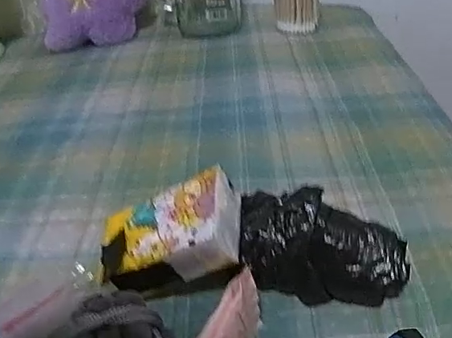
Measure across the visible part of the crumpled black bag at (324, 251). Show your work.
True span ≈ 5.0 cm
Edges: (324, 304), (325, 202)
Span in the image = √((325 − 324)² + (304 − 202)²) = 102 px
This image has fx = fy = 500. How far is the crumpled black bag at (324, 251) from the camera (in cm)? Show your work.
Depth = focal length × true span / span in the image = 500 × 5.0 / 102 = 24.5 cm
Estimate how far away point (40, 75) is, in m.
0.544
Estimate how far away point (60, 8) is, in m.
0.565
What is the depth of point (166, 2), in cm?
64.1
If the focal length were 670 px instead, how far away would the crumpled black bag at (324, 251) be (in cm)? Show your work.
Depth = focal length × true span / span in the image = 670 × 5.0 / 102 = 32.8 cm
